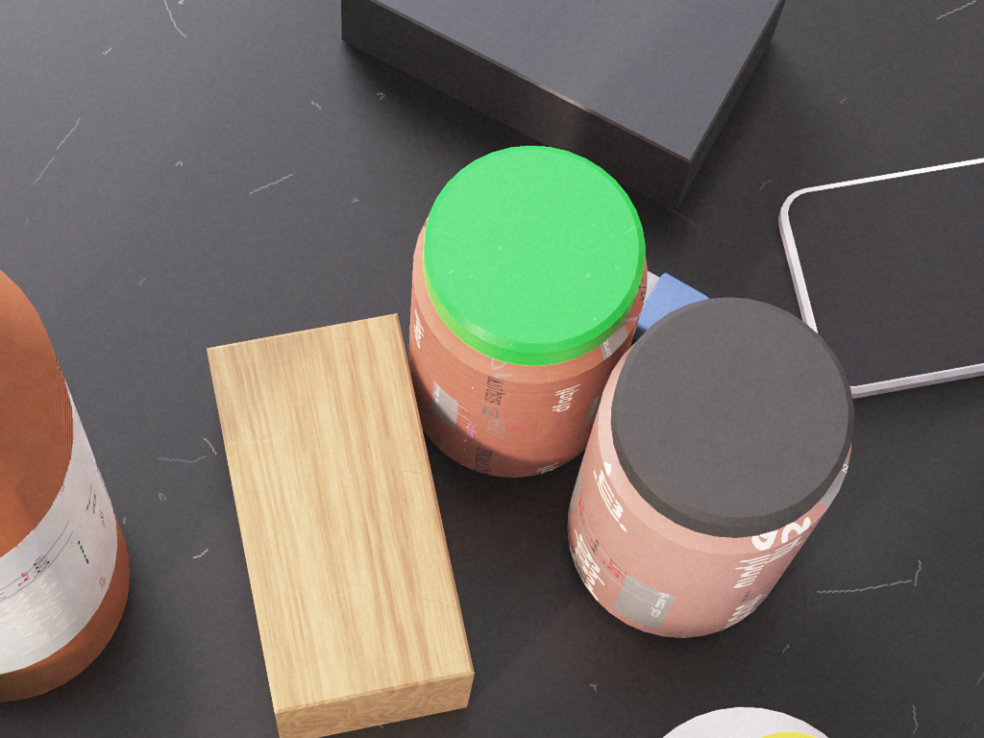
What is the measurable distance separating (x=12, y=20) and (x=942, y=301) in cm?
31.6

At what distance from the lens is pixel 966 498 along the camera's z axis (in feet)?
2.492

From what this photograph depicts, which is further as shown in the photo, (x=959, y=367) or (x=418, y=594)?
(x=959, y=367)

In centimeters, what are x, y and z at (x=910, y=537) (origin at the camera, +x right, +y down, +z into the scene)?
(13.0, 5.3, 75.5)

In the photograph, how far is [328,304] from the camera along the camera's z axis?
2.524 feet

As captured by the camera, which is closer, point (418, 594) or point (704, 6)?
point (418, 594)

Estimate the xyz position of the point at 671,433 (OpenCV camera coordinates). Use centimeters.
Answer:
(4.6, 1.7, 62.5)

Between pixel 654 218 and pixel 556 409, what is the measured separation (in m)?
0.120

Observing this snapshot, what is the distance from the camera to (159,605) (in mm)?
736

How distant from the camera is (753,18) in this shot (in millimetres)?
764

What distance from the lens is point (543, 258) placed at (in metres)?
0.650

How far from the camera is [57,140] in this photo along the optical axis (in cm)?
78.3

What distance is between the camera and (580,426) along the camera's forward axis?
2.352 feet

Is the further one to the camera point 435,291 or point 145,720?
point 145,720

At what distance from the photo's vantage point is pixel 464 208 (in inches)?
25.71

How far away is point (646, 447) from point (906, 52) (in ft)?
0.799
